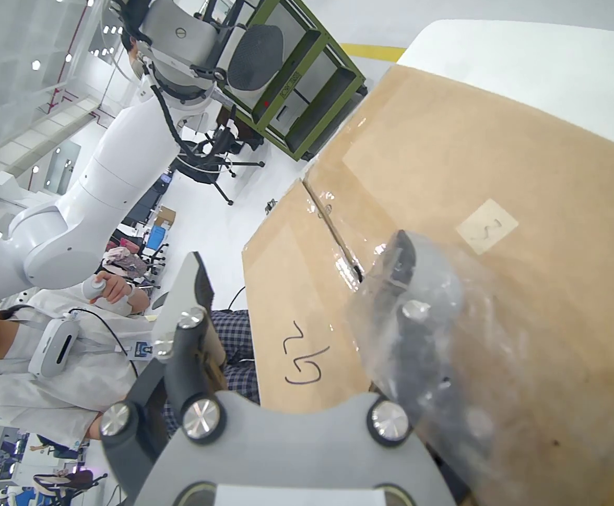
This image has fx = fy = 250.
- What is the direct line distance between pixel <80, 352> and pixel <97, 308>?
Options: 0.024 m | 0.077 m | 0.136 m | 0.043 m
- 0.136 m
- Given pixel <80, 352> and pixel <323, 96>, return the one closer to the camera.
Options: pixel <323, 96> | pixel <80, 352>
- pixel <80, 352>
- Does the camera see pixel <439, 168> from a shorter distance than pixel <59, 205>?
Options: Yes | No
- Yes
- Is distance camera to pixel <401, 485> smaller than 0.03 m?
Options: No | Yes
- No
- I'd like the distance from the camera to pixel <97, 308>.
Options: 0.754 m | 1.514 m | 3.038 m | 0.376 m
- 0.754 m
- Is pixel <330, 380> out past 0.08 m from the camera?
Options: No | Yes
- Yes
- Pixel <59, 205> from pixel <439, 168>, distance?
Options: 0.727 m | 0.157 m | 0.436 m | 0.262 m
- 0.436 m
